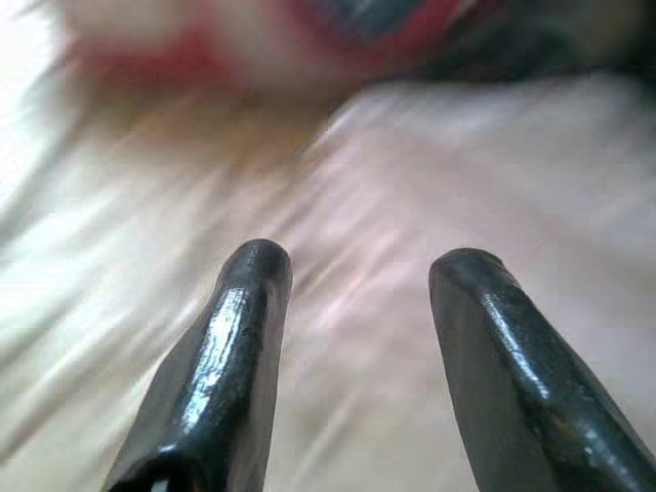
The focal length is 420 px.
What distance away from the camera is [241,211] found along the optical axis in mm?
502

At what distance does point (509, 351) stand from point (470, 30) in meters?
0.59

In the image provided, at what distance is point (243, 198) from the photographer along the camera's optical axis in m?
0.52

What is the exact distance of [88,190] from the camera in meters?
0.49

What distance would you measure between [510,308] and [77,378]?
15.41 inches

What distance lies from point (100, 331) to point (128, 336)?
0.03 m

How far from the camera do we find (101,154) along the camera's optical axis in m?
0.54

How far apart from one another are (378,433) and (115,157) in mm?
481

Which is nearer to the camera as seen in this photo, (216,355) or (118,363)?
(216,355)

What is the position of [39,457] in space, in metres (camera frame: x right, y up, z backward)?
(-0.228, -0.163, -0.316)

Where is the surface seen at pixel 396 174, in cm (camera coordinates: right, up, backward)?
(6.2, 7.2, -41.2)

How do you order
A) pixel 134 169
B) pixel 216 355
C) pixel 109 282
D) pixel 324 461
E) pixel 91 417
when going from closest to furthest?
pixel 216 355 → pixel 324 461 → pixel 91 417 → pixel 109 282 → pixel 134 169

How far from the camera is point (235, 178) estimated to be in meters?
0.54

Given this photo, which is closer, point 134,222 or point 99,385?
point 99,385

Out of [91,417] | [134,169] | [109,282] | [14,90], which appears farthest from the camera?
[14,90]

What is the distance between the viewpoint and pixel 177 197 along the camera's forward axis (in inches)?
19.87

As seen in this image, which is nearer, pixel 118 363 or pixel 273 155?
pixel 118 363

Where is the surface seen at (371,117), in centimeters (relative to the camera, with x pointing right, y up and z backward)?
(4.2, 14.7, -46.8)

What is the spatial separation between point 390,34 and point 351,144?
0.658ft

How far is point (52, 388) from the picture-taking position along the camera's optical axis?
0.35 m

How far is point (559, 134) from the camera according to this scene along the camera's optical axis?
44.1cm

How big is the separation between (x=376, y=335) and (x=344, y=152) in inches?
9.21

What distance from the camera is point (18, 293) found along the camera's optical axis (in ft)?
1.30
